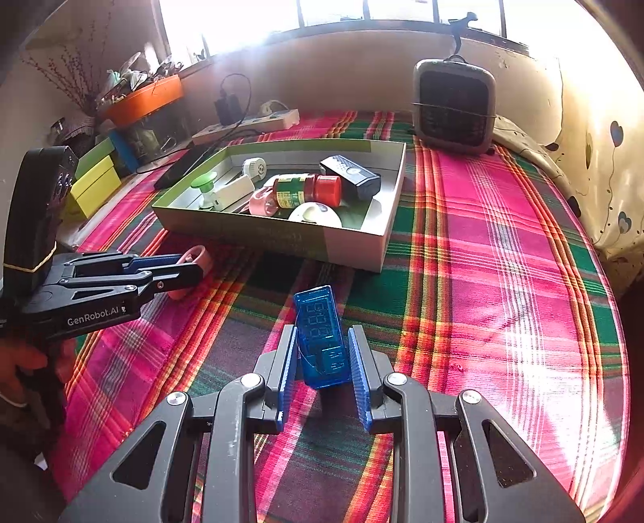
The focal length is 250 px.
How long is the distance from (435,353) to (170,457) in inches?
5.18

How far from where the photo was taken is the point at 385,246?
160mm

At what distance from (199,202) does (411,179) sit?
0.249 meters

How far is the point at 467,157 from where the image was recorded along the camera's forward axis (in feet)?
0.890

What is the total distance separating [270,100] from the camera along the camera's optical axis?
445mm

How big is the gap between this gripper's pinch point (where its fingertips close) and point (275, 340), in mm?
33

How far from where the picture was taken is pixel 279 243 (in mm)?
182

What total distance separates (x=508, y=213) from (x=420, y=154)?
142 millimetres

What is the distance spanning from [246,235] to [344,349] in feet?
0.397

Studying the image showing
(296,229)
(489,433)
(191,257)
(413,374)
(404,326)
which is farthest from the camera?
(191,257)

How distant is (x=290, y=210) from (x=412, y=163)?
0.161 m

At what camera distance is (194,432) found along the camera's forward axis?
60 millimetres

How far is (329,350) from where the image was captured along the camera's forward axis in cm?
11.7

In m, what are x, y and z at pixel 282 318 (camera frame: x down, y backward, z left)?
(0.030, -0.154, 0.024)

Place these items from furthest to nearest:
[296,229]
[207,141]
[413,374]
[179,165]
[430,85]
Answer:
1. [207,141]
2. [179,165]
3. [430,85]
4. [296,229]
5. [413,374]

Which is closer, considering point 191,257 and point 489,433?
point 489,433

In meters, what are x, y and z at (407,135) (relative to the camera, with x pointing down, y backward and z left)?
(-0.213, -0.334, -0.139)

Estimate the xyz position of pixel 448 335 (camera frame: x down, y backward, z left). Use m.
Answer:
(0.039, -0.128, -0.075)

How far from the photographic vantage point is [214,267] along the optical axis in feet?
0.636

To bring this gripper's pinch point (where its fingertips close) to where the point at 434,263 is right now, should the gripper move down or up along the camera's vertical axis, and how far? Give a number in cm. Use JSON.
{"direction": "up", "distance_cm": 4.1}

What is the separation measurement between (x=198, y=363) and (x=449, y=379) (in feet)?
0.498

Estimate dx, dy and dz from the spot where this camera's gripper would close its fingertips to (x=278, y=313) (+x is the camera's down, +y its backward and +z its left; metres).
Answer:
(-0.009, -0.028, 0.028)

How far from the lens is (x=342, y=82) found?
411mm

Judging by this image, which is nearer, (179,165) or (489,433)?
(489,433)

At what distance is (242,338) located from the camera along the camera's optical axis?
0.148 m

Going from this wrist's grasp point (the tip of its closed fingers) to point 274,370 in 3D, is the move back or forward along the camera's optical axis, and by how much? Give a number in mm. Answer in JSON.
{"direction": "back", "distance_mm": 44}

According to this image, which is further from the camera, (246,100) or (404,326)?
(246,100)
